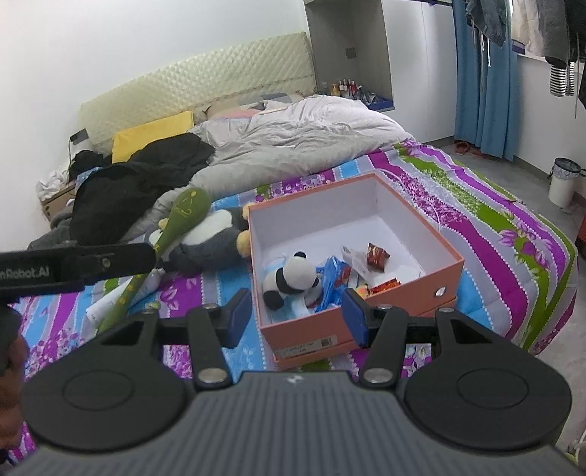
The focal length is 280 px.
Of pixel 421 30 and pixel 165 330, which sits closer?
pixel 165 330

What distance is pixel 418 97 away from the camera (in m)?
1.846

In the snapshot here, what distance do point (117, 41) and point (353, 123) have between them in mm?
1879

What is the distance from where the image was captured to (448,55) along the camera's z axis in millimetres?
1685

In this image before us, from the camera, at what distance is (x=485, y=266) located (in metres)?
0.476

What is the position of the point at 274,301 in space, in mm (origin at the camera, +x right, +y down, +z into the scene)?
(-33, 112, 485)

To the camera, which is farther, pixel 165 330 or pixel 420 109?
pixel 420 109

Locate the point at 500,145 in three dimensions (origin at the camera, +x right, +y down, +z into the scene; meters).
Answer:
(1.686, -0.737, 1.746)

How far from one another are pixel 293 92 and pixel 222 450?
2249 mm

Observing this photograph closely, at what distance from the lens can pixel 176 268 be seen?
2.098ft

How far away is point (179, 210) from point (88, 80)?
195.8 cm

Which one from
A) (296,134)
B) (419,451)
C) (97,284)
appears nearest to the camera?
(419,451)

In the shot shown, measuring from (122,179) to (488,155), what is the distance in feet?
8.429

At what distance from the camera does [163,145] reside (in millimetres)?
1096

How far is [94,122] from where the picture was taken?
164.0 cm

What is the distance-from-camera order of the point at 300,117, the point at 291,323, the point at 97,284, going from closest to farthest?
1. the point at 291,323
2. the point at 97,284
3. the point at 300,117

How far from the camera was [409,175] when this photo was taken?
2.670ft

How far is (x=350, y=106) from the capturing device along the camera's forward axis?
1369 millimetres

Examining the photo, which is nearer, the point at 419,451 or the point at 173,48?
the point at 419,451

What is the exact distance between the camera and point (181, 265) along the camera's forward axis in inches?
24.46

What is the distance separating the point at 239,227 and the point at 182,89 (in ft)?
5.450

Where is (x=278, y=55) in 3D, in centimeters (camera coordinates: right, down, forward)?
(-11.5, -135.9, 180.0)
